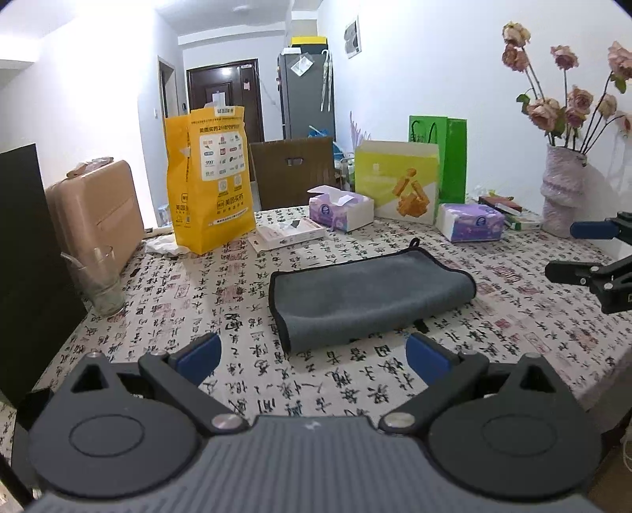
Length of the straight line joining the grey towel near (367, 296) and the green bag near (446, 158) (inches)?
Roughly 19.3 in in a straight line.

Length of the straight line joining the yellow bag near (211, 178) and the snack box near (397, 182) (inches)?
Roughly 17.0 in in a straight line.

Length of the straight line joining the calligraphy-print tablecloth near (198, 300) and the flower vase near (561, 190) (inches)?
Roughly 34.2 in in a straight line.

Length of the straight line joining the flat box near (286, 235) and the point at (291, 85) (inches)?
Roughly 114.3 in in a straight line.

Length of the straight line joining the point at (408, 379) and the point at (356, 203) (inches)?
Roughly 17.9 in in a straight line.

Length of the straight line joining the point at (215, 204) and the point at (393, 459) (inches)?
Roughly 23.9 in in a straight line.

